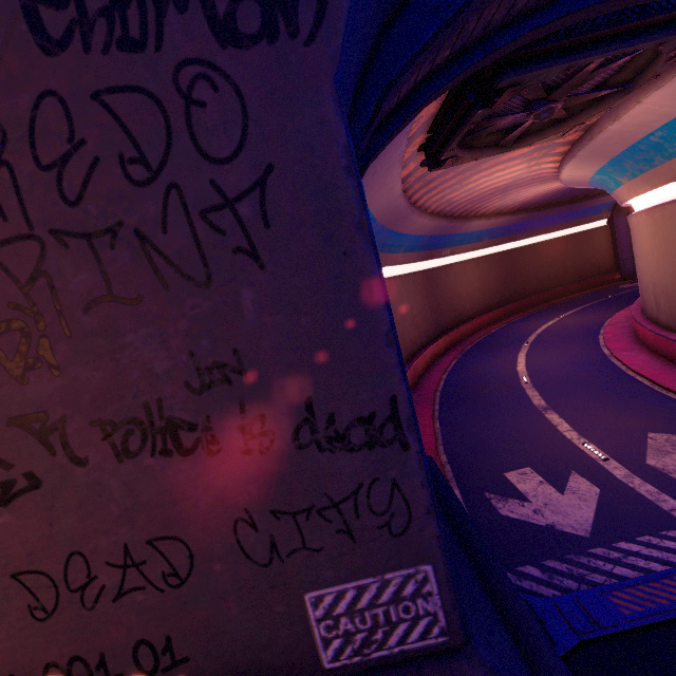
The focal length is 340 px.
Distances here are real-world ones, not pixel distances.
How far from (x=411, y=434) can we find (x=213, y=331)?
1.42 meters

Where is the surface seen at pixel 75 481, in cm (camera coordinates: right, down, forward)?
(-169, 92, 218)

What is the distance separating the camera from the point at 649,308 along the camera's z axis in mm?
19922

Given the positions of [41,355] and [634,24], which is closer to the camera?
[41,355]

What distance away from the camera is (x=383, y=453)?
2.20 metres

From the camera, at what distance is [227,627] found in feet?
7.62

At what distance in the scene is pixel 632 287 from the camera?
38.9 m

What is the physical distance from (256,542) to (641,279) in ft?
87.6

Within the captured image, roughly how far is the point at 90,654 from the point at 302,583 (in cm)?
155

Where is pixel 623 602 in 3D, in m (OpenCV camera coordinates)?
(5.66, 5.24, 6.70)

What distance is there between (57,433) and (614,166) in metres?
23.1

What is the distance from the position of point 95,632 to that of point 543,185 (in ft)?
114

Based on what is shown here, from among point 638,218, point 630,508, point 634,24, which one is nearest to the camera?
point 634,24

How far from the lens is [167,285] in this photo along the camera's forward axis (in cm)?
205

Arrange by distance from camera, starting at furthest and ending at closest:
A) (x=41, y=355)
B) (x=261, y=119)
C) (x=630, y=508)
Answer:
(x=630, y=508) > (x=41, y=355) > (x=261, y=119)

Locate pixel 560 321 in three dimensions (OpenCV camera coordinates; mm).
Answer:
(20742, -1527, 31531)

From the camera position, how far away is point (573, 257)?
145 feet

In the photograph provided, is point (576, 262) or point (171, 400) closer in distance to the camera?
point (171, 400)

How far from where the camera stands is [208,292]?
2061mm

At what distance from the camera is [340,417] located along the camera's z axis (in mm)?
2168

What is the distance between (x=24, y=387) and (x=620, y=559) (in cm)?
1109

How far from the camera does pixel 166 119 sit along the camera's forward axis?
6.38 feet
